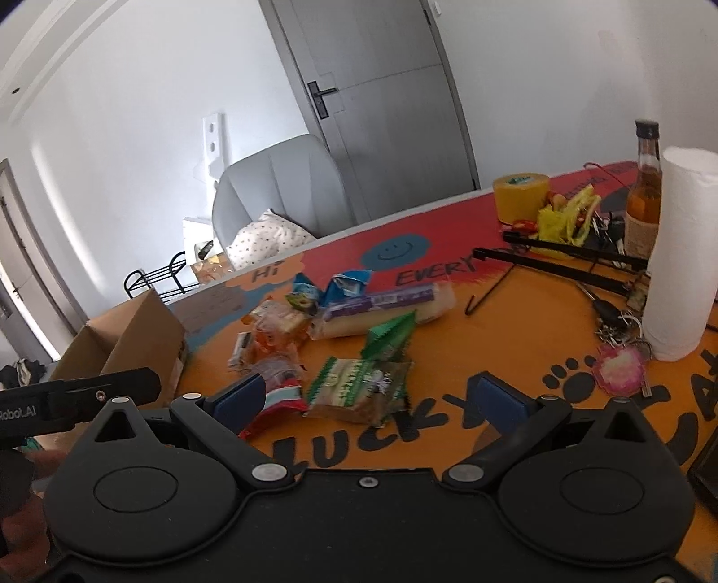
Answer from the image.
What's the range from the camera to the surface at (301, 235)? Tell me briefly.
Roughly 1046 millimetres.
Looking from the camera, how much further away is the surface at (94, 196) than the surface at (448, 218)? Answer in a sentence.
That's about 1315 millimetres.
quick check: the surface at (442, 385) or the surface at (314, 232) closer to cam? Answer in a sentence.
The closer one is the surface at (442, 385).
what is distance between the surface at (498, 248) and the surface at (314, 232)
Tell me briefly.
Around 807 millimetres.
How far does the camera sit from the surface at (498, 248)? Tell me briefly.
370 millimetres, roughly.
